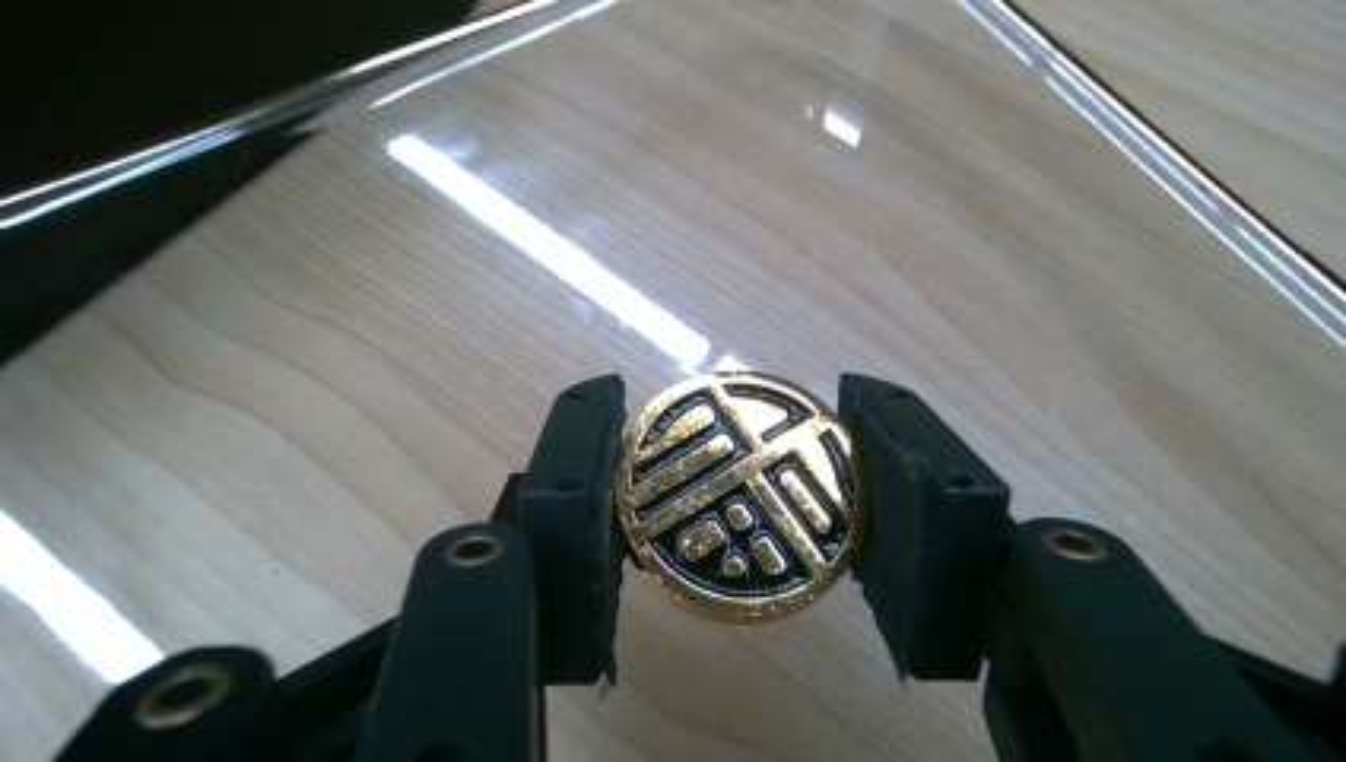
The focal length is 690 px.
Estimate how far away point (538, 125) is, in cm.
18.8
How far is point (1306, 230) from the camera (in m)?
0.175
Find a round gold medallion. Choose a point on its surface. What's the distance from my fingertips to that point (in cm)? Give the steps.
Where the fingertips would meet: pixel (726, 421), depth ≈ 11.2 cm
Round gold medallion: pixel (741, 515), depth ≈ 8.6 cm
Forward = object depth − fingertip depth = 8.6 − 11.2 = -2.6 cm
Right of the fingertips ≈ 0.0 cm
Down from the fingertips ≈ 1.0 cm
Distance = √(forward² + right² + down²) = √((-2.6)² + 0.0² + 1.0²) = 2.8 cm
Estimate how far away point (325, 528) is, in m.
0.142
